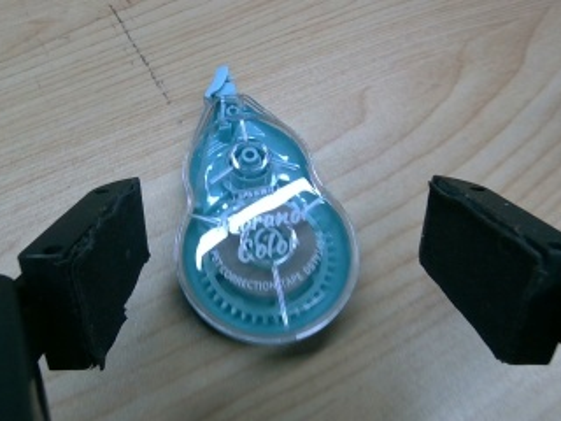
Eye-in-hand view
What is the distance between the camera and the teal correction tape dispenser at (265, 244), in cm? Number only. 10.5
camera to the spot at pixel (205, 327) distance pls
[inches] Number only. 4.3
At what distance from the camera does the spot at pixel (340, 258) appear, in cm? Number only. 11.2
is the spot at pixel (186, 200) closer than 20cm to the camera Yes
